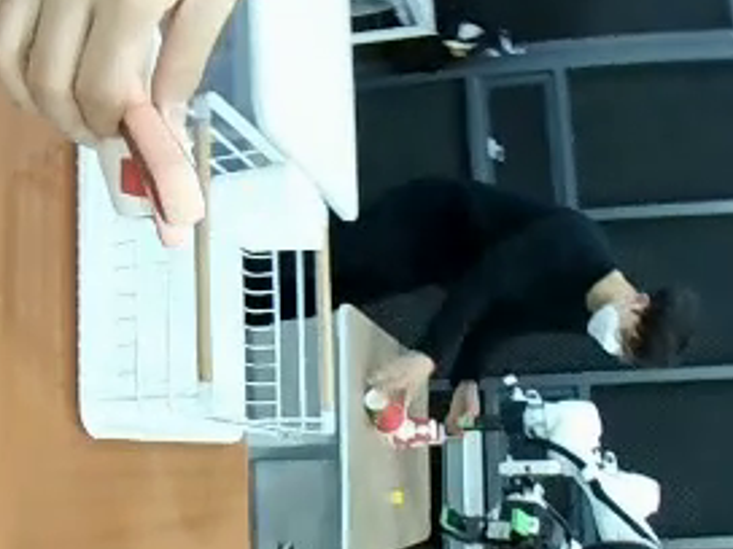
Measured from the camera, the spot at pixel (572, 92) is 17 feet away.
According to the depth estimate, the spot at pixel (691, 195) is 16 feet from the camera.
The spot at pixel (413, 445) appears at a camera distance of 9 feet.
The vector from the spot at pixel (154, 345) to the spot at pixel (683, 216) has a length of 15 feet.
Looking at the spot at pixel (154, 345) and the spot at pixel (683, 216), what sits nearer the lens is the spot at pixel (154, 345).
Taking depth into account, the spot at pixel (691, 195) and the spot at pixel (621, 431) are 4 feet apart.
